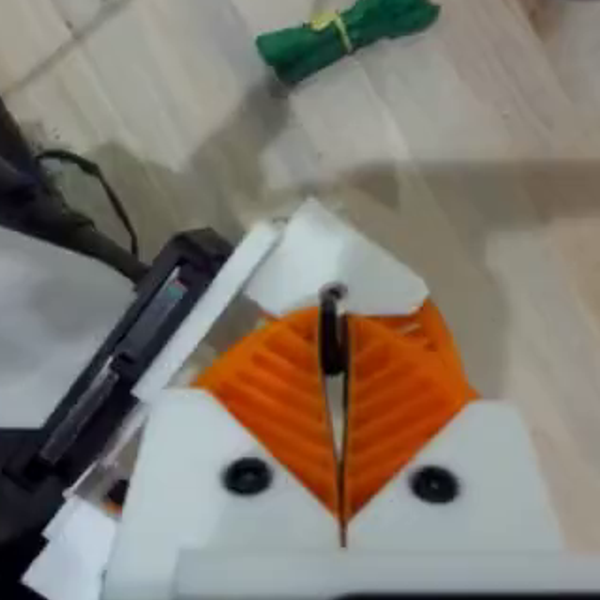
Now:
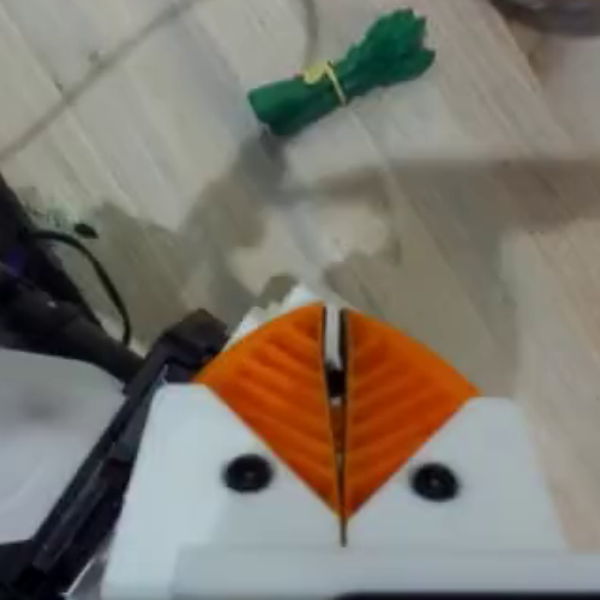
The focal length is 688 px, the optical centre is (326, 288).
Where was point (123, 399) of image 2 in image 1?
[133, 297]
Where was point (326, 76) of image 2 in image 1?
[333, 24]
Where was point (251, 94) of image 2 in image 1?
[258, 40]
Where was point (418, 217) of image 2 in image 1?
[417, 167]
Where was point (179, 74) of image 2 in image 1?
[189, 17]
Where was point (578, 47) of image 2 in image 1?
[579, 8]
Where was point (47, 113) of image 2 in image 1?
[56, 51]
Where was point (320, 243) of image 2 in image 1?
[320, 187]
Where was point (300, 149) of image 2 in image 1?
[304, 94]
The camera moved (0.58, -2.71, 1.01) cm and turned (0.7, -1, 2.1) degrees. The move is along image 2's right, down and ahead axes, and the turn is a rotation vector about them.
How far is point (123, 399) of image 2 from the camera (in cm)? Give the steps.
Match in image 1: (133, 297)
Lens distortion: small
Corrected for the turn = (133, 297) rotated by (-0.7, 1, -2.1) degrees = (146, 312)
Disparity in y = 312 − 399 = -87 px
Pixels from centre = 312 − 288 = 24 px
Depth = (focal length × move down − pixels from centre × move ahead) ÷ disparity = (688 × (-2.71) − 24 × 1.01) ÷ (-87) = (-1864.48 − 24.24) ÷ (-87) = -1888.72 ÷ (-87) = 21.7 cm
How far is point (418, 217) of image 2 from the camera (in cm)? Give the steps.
Match in image 1: (417, 167)
Lens distortion: small
Corrected for the turn = (417, 167) rotated by (-0.7, 1, -2.1) degrees = (425, 172)
Disparity in y = 172 − 217 = -45 px
Pixels from centre = 172 − 288 = -116 px
Depth = (focal length × move down − pixels from centre × move ahead) ÷ disparity = (688 × (-2.71) − (-116) × 1.01) ÷ (-45) = (-1864.48 − (-117.16)) ÷ (-45) = -1747.32 ÷ (-45) = 38.8 cm
